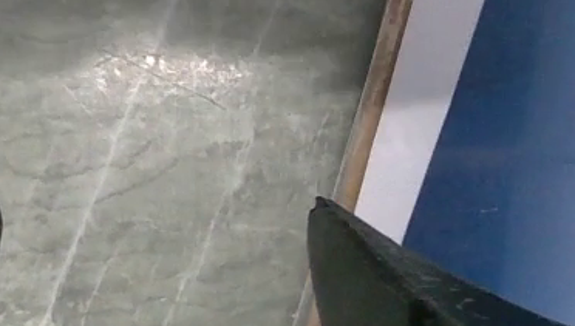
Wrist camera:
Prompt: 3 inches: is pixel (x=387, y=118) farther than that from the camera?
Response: yes

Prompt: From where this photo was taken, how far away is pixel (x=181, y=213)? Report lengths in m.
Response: 0.20 metres

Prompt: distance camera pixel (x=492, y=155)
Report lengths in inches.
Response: 8 inches

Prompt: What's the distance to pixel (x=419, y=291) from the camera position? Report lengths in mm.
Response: 95 millimetres

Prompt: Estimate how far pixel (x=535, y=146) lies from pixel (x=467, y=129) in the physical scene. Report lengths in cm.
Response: 2 centimetres

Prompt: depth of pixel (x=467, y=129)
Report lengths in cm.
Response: 19 centimetres

